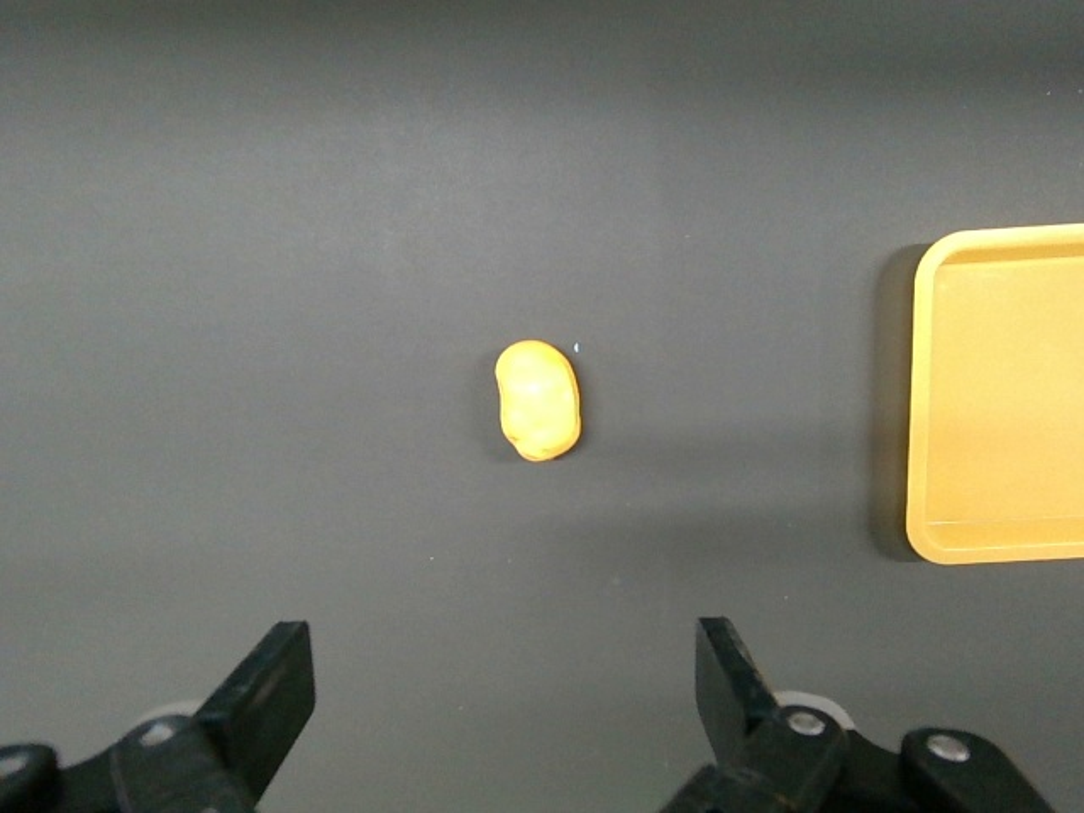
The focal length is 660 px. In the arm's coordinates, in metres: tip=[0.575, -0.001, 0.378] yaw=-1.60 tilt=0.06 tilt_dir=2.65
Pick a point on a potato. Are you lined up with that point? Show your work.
Potato: pixel (537, 398)
Spot straight below the gripper: (546, 431)
Error right in the picture ~ -0.007 m
Error up in the picture ~ 0.026 m
Picture right, in the arm's axes = (cos(yaw), sin(yaw)) = (cos(-1.60), sin(-1.60)) = (-0.029, -1.000)
Picture up, in the arm's axes = (-sin(yaw), cos(yaw)) = (1.000, -0.029)
Move = error right * picture right + error up * picture up = -0.007 * (-0.029, -1.000) + 0.026 * (1.000, -0.029) = (0.026, 0.006) m
Target = tip + move = (0.575, -0.001) + (0.026, 0.006) = (0.601, 0.005) m
Length of the move = sqrt(0.026**2 + 0.006**2) = 0.027 m
Lined up (within 0.02 m)? 0.027 >= 0.02, so no
